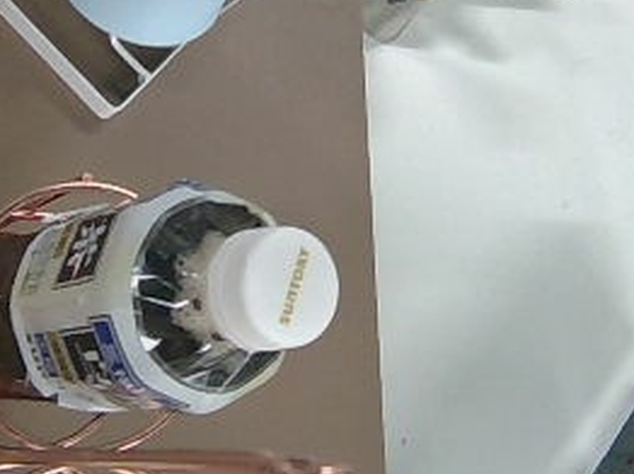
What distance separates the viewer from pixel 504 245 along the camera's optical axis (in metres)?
0.782

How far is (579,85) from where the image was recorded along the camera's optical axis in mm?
852

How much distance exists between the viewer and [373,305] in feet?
1.922

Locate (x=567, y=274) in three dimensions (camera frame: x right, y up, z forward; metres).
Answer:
(0.176, -0.026, 0.809)

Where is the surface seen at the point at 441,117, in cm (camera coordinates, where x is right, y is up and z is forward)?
(8.5, 8.2, 77.2)

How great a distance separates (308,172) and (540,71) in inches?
12.53

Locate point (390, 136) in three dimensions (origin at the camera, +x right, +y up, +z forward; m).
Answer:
(0.049, 0.067, 0.746)

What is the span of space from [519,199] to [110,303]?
0.517m

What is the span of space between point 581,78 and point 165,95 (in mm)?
419

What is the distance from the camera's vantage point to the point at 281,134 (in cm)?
57.5

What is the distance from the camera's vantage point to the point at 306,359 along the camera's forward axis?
558mm

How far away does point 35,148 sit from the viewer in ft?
1.648

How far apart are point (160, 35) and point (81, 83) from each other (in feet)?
0.308

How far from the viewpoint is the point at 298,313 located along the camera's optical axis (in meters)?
0.308

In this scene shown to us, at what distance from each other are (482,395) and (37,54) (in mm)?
383

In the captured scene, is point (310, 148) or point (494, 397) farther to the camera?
point (494, 397)

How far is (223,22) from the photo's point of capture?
1.862 ft

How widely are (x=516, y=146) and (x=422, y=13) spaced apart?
117 mm

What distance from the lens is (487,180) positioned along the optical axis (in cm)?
78.5
